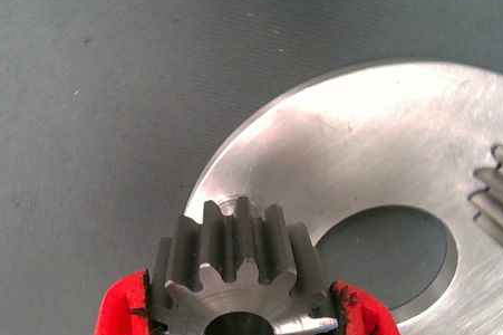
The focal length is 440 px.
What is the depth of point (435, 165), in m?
0.132
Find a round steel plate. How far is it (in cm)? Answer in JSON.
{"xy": [364, 137], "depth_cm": 13.0}
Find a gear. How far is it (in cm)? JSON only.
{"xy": [238, 285], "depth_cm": 8.2}
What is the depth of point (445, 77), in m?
0.121
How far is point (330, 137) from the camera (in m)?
0.130
